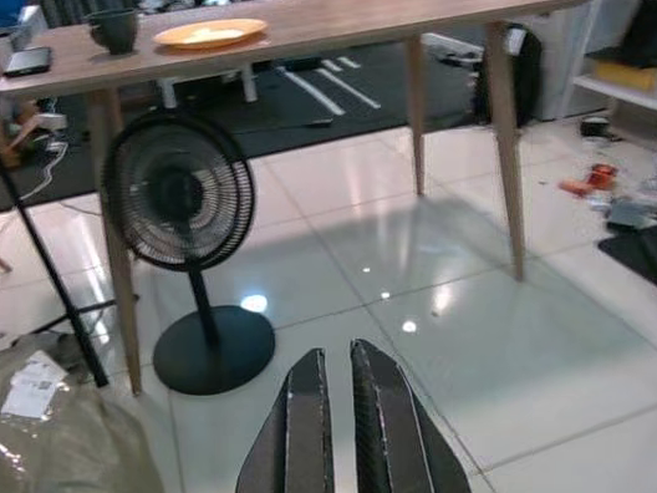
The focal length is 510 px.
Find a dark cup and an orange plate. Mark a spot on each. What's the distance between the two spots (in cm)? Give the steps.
Dark cup: at (120, 29), depth ≈ 86.3 cm
Orange plate: at (209, 31), depth ≈ 89.0 cm
Offset across the image ≈ 15.0 cm
Depth offset = 89.0 - 86.3 = 2.7 cm
Distance = sqrt(offset across the image^2 + depth offset^2) = sqrt(15.0^2 + 2.7^2) = 15.2 cm
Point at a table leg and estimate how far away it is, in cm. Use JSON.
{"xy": [117, 248], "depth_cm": 96.6}
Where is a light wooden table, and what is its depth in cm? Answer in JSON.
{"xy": [418, 16], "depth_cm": 89.7}
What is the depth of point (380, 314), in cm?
121.8
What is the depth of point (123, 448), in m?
0.637
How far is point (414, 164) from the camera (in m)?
1.625
